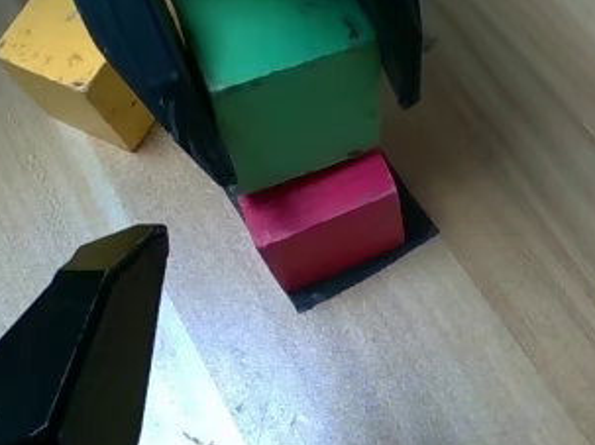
Q1. Is the red block at pixel (326, 214) narrow enough for the fingers, given they open to 65 millimeters?
A1. yes

Q2. In the image, to move the red block at pixel (326, 214) to the green block at pixel (273, 53), is the direction down or up?
A2. up

